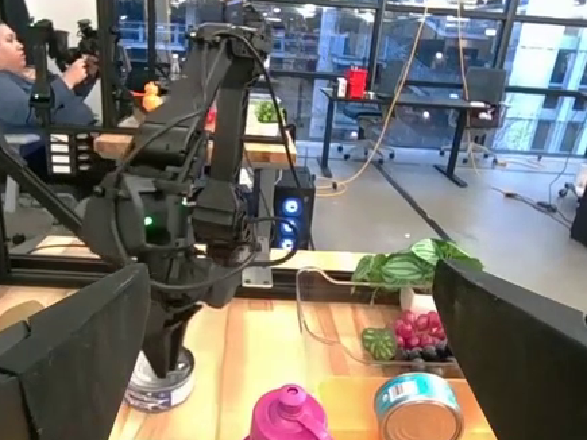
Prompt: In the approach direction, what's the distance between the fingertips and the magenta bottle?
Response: 4.0 inches

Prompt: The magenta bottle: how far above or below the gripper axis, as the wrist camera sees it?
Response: Down 5.9 inches

